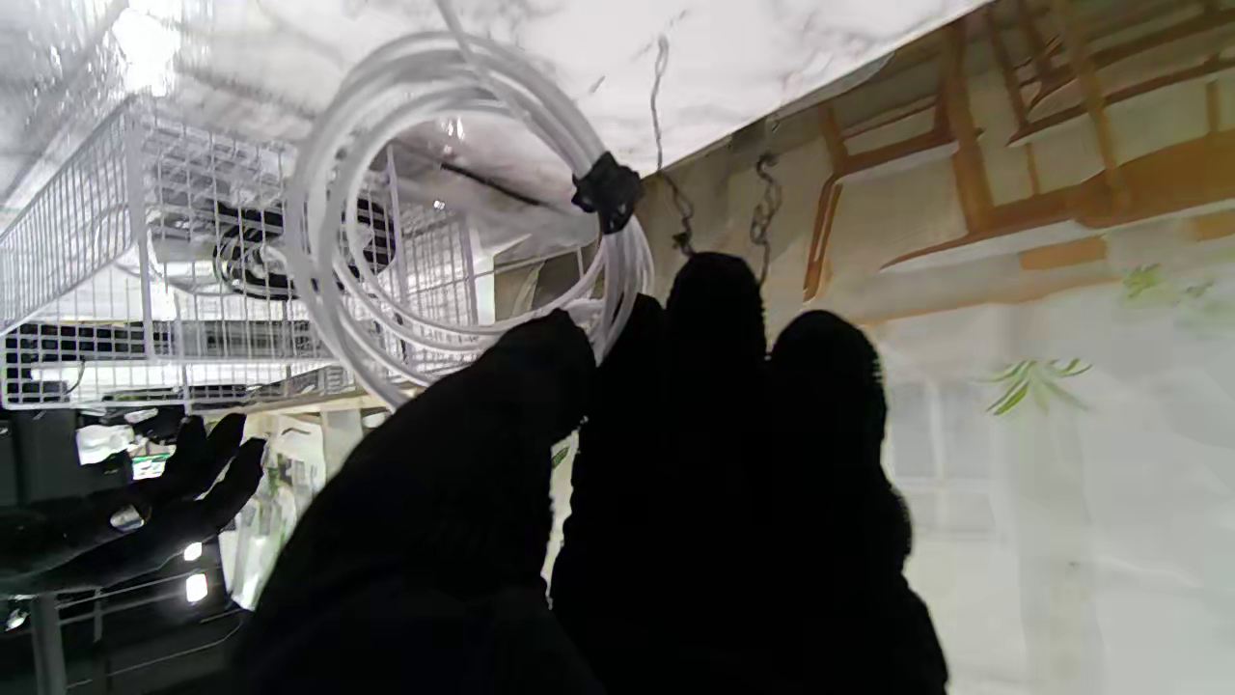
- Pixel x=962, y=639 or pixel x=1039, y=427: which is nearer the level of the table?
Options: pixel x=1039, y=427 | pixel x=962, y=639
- pixel x=1039, y=427
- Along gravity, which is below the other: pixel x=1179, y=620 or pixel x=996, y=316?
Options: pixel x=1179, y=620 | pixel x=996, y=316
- pixel x=996, y=316
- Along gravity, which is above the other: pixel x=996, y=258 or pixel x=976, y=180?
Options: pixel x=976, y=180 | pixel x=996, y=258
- pixel x=996, y=258
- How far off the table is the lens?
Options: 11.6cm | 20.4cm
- 20.4cm
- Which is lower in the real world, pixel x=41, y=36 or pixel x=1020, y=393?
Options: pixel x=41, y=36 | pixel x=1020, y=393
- pixel x=41, y=36
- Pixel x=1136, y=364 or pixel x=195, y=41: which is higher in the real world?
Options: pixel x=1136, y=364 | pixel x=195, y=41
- pixel x=1136, y=364
